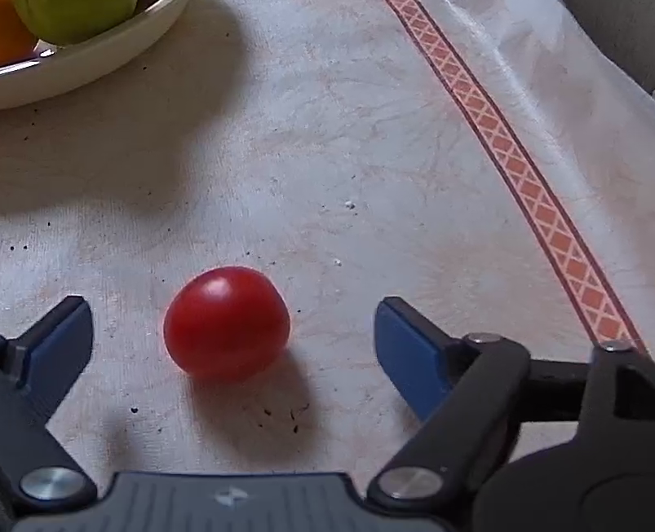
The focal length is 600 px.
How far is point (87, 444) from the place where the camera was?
0.15 m

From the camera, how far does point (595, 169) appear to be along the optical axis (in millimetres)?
209

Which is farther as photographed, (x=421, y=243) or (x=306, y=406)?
(x=421, y=243)

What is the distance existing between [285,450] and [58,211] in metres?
0.12

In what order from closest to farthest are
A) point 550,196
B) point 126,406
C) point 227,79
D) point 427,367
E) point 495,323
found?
point 427,367, point 126,406, point 495,323, point 550,196, point 227,79

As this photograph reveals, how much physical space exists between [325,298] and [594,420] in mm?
119

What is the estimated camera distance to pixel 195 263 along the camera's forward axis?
192 mm

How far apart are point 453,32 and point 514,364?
226 millimetres

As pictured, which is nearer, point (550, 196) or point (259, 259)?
point (259, 259)

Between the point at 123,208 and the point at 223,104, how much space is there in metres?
0.06

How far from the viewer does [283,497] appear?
0.199 ft

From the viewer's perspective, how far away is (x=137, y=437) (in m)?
0.16

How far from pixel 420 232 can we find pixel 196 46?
13.7 cm

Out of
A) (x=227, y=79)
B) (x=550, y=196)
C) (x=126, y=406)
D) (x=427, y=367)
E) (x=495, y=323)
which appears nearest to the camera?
(x=427, y=367)

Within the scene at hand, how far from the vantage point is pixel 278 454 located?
0.16m

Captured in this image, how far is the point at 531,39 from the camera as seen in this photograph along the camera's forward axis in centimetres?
24.0

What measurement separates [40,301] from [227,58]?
13.7 cm

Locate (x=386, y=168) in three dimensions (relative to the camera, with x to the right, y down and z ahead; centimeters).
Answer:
(2.2, -3.5, 22.1)

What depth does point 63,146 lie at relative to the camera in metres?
0.22

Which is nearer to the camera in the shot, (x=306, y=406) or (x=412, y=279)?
(x=306, y=406)

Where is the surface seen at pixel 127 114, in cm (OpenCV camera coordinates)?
(-8.0, -6.0, 23.0)

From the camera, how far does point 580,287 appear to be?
0.638ft

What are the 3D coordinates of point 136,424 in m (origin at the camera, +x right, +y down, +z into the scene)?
(-0.051, 0.045, 0.159)
